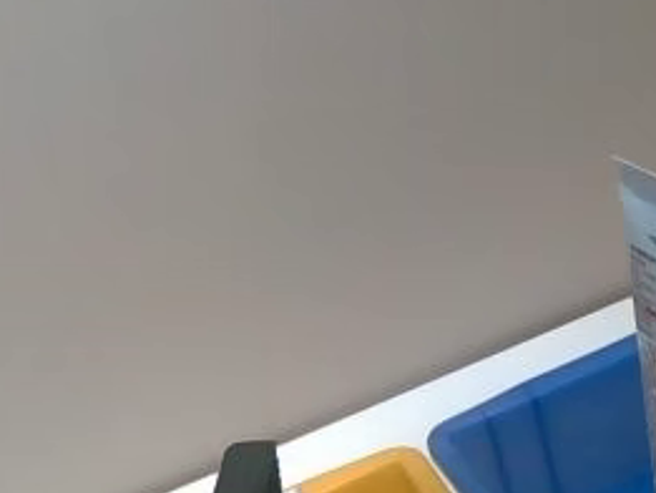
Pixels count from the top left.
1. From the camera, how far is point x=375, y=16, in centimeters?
About 47.5 cm.
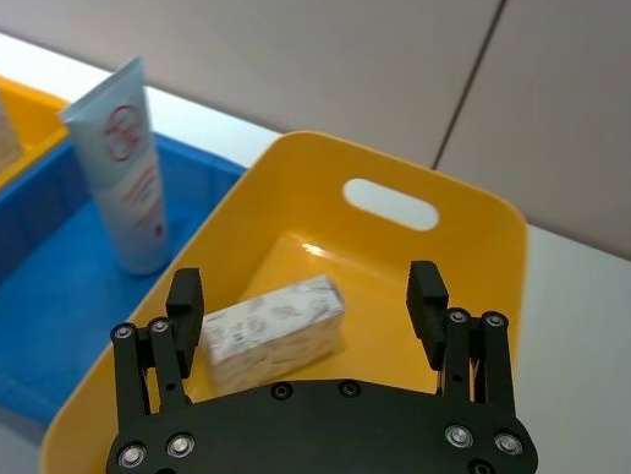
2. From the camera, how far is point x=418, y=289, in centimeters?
About 17.1 cm.
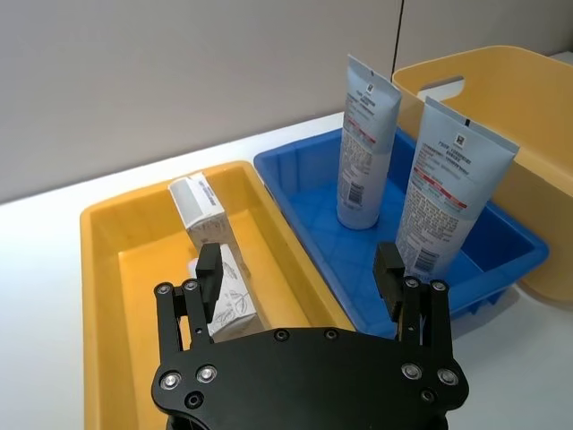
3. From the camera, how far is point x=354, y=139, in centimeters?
About 33.1 cm.
